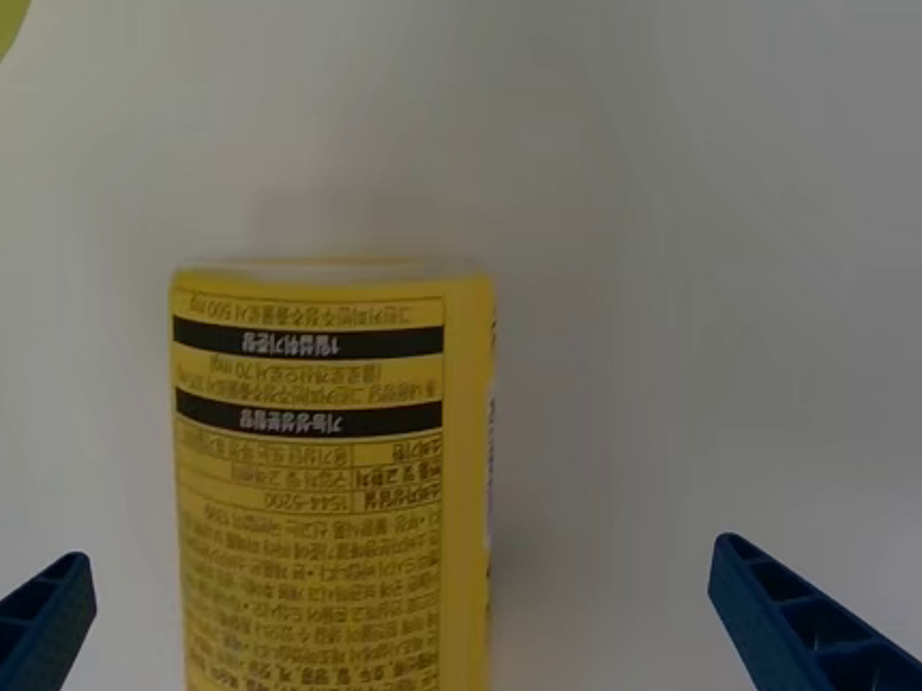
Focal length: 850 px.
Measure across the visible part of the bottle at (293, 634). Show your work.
True size ≈ 6.0 cm
Endpoints: (183, 634), (487, 634)
Size in the image = 487 − 183 = 304 px
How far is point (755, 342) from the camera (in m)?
0.169
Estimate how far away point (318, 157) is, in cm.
20.2
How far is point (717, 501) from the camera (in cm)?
17.7
